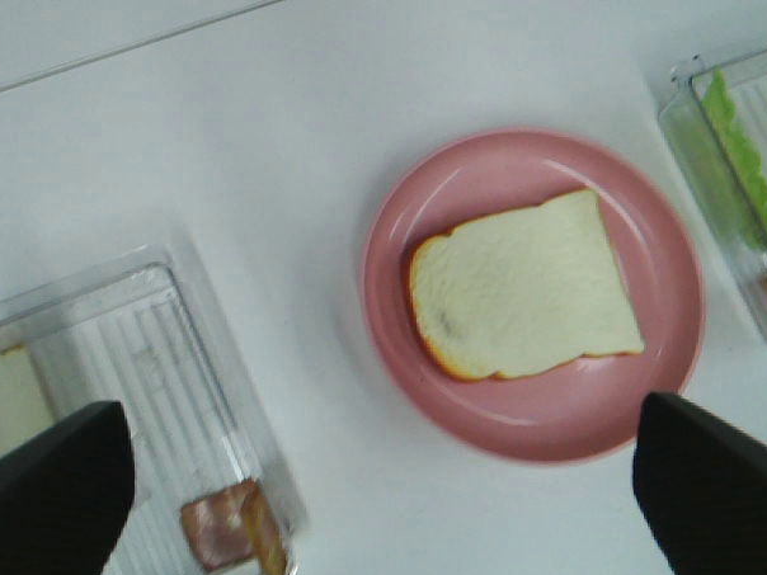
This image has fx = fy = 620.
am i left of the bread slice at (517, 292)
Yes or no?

Yes.

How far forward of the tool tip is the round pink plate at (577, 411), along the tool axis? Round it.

Around 23 centimeters.

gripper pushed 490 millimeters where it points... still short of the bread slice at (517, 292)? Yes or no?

No.

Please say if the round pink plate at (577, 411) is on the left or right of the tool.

Right.

